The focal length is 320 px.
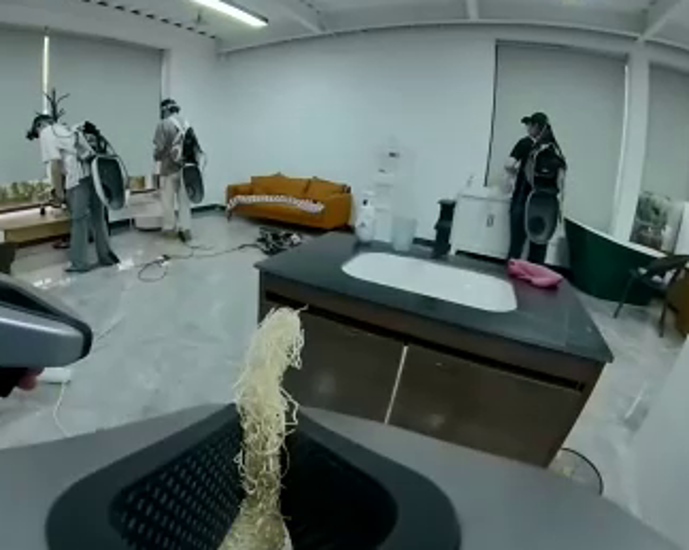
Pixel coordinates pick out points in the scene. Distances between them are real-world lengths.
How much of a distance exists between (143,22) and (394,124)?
3.708m

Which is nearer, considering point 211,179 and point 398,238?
point 398,238

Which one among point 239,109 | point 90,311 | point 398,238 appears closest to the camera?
point 398,238

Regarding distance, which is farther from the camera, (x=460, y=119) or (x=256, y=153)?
(x=256, y=153)

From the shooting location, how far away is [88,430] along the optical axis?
955mm

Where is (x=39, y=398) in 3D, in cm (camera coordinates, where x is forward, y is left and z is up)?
(99.0, 131.6, -60.0)

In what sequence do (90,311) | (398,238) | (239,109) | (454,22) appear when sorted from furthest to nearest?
(239,109)
(454,22)
(90,311)
(398,238)

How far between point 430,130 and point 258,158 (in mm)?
2567

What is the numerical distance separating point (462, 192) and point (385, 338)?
316.5cm

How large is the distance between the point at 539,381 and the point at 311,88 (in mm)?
4543

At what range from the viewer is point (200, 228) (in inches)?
155.65

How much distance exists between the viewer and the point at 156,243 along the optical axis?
318.6 cm

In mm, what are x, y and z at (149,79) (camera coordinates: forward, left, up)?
(3542, 2671, 2833)

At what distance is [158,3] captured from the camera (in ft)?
8.800

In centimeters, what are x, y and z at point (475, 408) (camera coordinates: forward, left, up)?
(69.6, -29.6, -29.4)

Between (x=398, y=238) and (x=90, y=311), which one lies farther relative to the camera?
(x=90, y=311)

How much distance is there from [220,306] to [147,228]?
245.6 cm

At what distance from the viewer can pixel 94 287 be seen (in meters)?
2.018

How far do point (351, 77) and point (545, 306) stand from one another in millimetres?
4124

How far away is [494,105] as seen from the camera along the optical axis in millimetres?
3513

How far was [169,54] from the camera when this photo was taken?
3.567 meters

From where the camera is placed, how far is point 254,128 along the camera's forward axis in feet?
14.947

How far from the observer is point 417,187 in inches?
159.09
